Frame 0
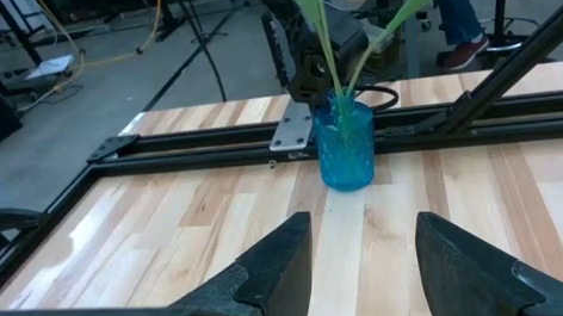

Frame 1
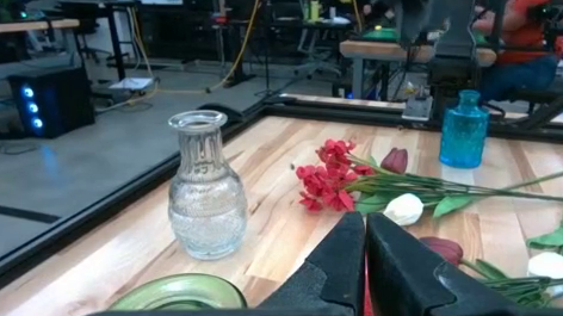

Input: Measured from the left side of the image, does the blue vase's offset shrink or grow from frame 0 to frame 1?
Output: grow
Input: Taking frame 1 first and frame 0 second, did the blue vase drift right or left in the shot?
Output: left
